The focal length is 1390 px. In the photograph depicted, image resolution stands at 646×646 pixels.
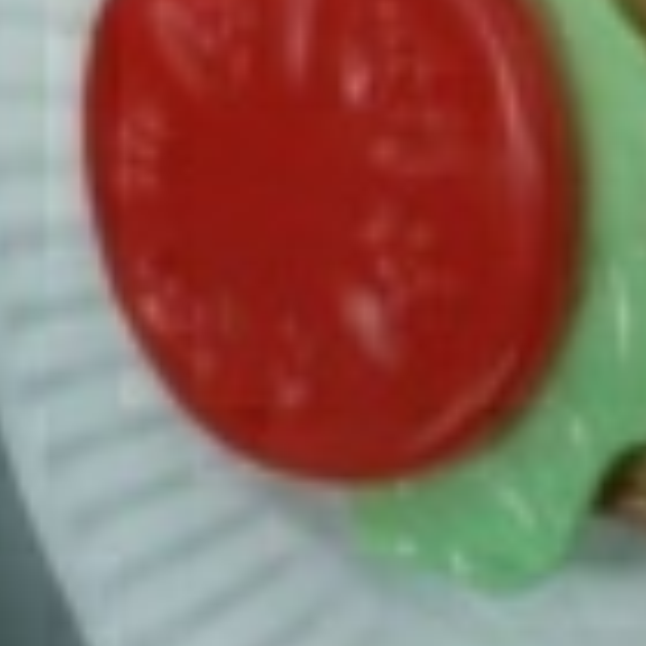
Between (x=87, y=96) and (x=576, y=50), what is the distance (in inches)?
2.58

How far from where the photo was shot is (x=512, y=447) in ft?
0.46

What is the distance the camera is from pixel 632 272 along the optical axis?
0.413ft

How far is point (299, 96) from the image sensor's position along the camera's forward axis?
145mm

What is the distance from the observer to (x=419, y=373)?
0.14 meters

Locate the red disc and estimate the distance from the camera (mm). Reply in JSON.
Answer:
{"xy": [336, 161], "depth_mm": 143}

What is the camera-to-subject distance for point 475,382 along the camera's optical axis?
135 mm

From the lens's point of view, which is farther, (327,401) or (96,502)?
(96,502)

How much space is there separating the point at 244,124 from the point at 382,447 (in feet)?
0.12

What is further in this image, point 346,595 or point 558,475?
point 346,595

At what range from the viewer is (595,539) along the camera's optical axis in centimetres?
15.5

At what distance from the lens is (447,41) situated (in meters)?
0.13

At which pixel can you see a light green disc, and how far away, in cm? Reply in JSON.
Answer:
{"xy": [622, 392], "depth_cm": 12.9}

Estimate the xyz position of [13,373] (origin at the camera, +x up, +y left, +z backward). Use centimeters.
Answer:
(-0.7, 3.9, -18.2)

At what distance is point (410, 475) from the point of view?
5.65 inches

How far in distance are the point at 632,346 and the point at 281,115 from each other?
45mm

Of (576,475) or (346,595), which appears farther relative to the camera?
(346,595)

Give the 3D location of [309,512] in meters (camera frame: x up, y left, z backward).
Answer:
(-0.024, 0.002, -0.175)

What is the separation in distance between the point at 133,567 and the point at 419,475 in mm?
50
